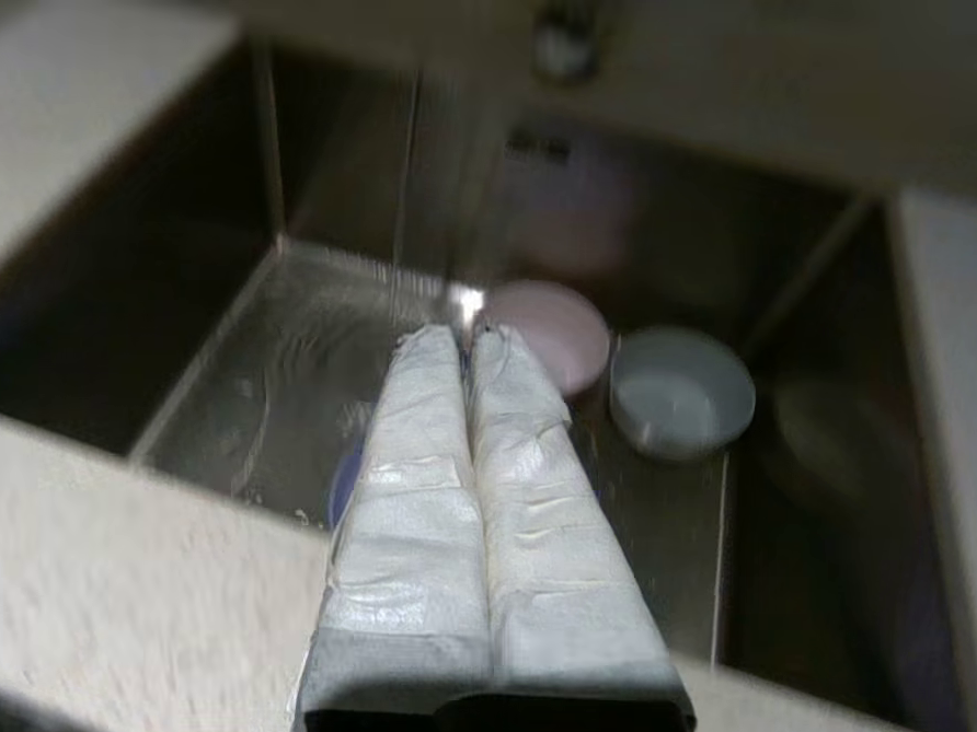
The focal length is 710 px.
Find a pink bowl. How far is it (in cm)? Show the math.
Location: (560, 329)
Edges: (512, 282), (602, 374)
Apparent size = √((602 - 512)² + (374 - 282)²) = 129 px
Physical size ≈ 11.9 cm
Distance = focal length × physical size / apparent size = 710 × 11.9 / 129 = 65.5 cm
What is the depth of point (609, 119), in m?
0.535
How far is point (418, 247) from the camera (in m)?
0.682
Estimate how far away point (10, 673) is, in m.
0.256
